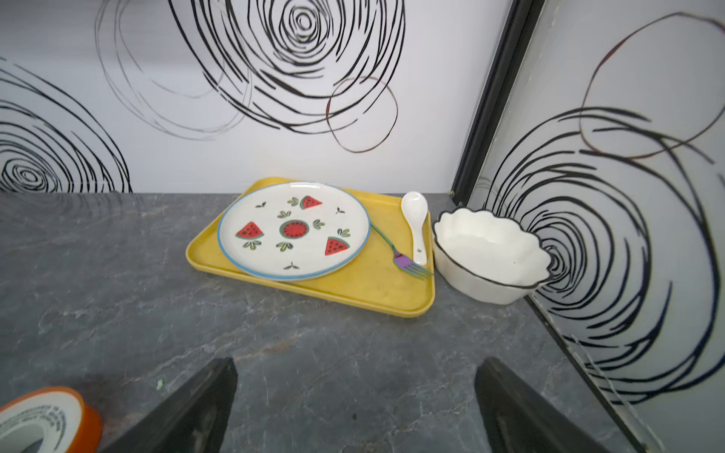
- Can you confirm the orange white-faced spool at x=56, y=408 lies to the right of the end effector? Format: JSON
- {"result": false}
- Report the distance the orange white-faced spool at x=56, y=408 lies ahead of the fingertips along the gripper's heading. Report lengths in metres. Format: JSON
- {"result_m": 0.041}
